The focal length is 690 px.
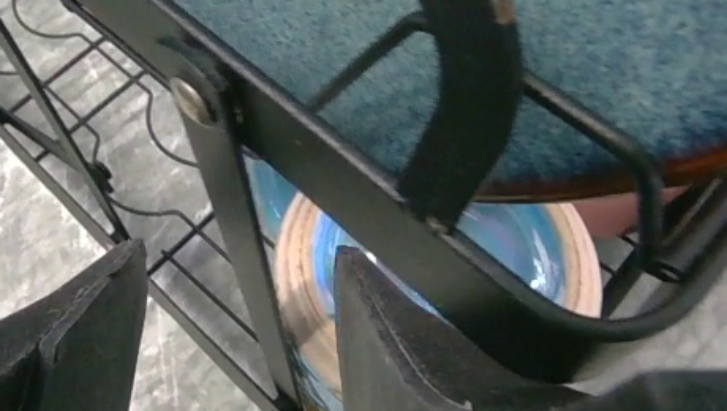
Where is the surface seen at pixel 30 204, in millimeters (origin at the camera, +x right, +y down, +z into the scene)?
(-174, 0, 338)

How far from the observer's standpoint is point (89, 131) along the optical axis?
0.354m

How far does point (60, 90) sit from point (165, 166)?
8.7cm

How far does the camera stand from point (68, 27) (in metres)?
0.392

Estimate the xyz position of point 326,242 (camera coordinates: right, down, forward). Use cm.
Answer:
(-1.0, 1.0, 18.0)

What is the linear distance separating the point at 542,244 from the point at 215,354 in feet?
0.562

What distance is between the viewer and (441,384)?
0.078m

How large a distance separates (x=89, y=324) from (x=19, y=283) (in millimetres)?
254

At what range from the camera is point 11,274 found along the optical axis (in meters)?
0.319

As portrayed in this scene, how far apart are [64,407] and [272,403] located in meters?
0.201

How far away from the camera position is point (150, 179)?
0.342 m

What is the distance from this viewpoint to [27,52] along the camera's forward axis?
0.383 meters

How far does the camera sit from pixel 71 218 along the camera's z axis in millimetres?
335

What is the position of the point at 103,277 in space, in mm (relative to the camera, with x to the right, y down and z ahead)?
(-45, 13, 114)

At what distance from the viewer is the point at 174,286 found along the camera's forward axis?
1.045 feet

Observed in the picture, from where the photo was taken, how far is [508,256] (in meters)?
0.184

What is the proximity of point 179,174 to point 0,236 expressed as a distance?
0.097 metres
